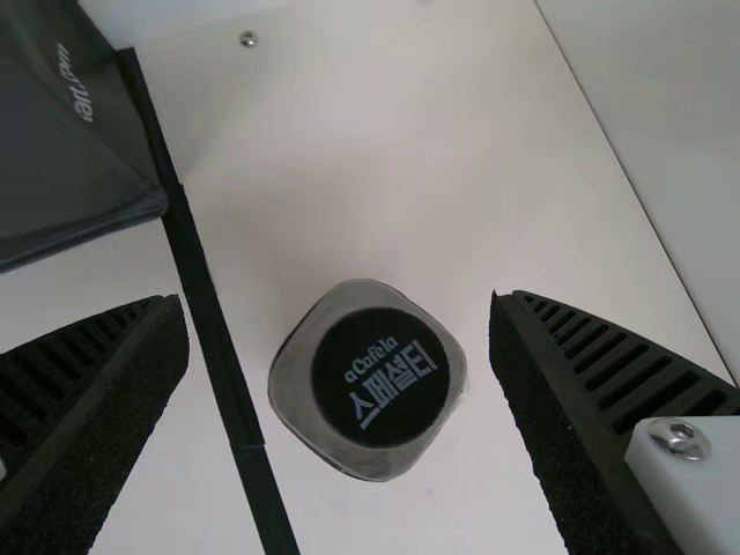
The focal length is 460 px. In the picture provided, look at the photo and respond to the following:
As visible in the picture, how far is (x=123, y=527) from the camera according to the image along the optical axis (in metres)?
0.255

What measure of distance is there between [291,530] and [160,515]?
0.076 metres

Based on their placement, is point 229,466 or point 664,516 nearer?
point 664,516

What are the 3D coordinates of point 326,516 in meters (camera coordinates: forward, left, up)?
(0.265, 0.026, -0.140)

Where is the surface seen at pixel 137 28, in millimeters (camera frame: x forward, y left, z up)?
(309, 161, 171)

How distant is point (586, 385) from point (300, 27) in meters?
0.342

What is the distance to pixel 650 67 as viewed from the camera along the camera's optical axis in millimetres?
284

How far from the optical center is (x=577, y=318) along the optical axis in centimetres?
9.7

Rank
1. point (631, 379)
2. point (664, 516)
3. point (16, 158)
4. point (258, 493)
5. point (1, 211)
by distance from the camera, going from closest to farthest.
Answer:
point (664, 516), point (631, 379), point (16, 158), point (1, 211), point (258, 493)

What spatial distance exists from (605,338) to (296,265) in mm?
229

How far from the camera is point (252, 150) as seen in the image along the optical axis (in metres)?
0.312

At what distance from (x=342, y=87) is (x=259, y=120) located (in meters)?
0.065

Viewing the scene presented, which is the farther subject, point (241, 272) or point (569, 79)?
point (569, 79)

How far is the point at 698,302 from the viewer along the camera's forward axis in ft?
1.024

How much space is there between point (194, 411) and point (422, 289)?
160 millimetres

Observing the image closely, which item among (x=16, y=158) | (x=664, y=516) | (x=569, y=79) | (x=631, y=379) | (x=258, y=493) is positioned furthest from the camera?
(x=569, y=79)

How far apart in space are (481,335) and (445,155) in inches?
5.07

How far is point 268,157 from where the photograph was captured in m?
0.312

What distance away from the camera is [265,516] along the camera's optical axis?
262 mm

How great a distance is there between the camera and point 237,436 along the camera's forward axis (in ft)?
0.888

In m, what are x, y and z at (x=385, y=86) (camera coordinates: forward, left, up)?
(0.331, -0.011, 0.140)

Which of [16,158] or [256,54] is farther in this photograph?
[256,54]

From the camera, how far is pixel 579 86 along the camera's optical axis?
13.67 inches
